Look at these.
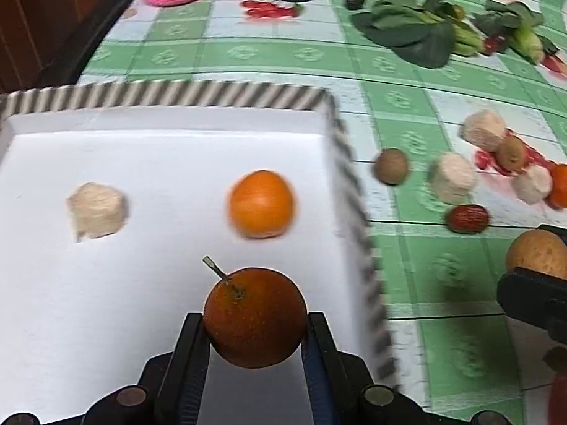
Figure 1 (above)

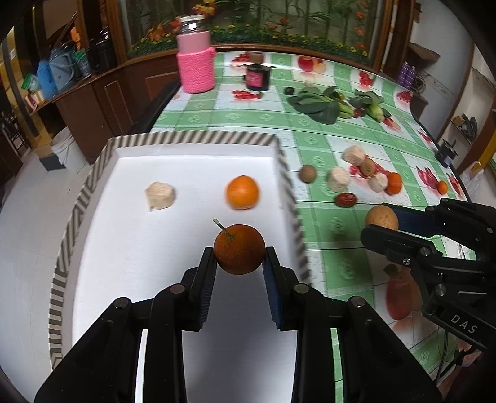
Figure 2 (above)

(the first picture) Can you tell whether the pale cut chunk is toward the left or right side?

left

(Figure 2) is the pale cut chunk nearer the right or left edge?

left

